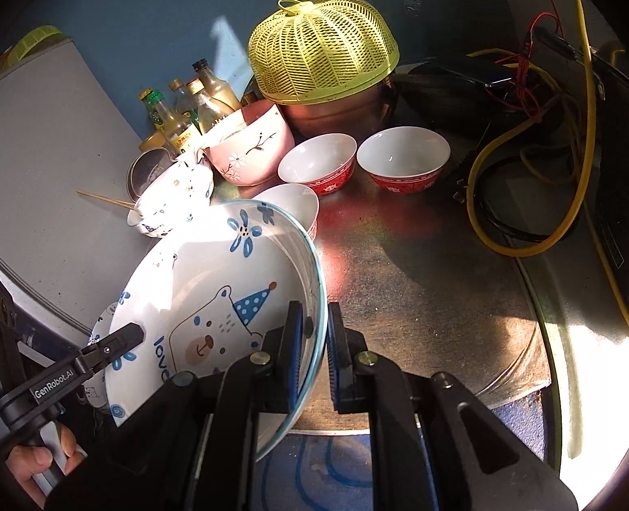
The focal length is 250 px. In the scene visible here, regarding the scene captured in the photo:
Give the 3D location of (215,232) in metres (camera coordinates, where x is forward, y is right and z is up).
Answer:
(0.180, -0.076, 0.018)

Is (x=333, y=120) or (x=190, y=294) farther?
(x=333, y=120)

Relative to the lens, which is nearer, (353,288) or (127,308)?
(127,308)

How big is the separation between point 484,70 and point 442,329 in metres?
0.308

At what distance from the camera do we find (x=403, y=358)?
7.09 inches

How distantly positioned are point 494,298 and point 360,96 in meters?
0.304

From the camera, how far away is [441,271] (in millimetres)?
209

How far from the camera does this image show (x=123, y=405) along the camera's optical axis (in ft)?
0.370

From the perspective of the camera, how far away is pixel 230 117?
405 mm

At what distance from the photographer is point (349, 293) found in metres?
0.233

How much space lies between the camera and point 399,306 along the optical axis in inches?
8.16

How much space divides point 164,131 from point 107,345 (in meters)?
0.472

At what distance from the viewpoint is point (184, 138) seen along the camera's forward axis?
1.383ft

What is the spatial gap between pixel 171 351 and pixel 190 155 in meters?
0.374

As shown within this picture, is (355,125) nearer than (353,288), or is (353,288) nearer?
(353,288)

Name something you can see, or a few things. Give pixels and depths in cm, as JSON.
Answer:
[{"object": "coppery metal pot", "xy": [335, 110], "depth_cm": 32.0}, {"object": "yellow perforated plastic basket", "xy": [322, 54], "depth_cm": 23.5}]

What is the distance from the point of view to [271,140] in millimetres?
345

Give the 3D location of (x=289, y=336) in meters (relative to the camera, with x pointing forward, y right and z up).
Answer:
(0.089, -0.009, -0.030)
